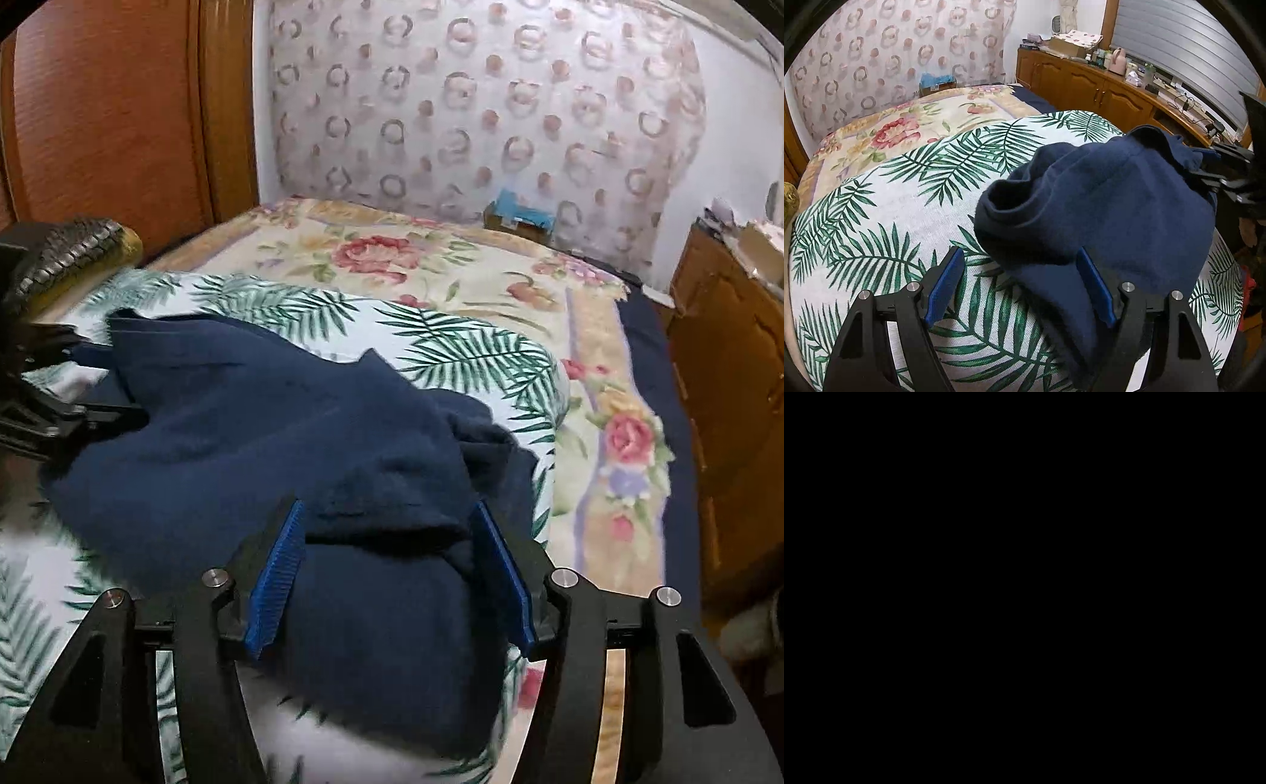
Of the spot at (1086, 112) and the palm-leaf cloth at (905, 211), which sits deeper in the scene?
the spot at (1086, 112)
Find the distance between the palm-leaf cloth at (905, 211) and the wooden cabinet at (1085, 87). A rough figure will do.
Around 137 cm, point to point.
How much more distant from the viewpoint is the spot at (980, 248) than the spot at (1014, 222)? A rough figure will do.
About 3 cm.
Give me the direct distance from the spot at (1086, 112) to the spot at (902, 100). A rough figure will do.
Estimated: 169 cm.
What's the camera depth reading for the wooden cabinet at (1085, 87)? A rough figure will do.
I'd estimate 108 cm.
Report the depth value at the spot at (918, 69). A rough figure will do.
The spot at (918, 69) sits about 111 cm away.
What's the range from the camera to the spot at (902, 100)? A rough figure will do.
The depth is 123 cm.
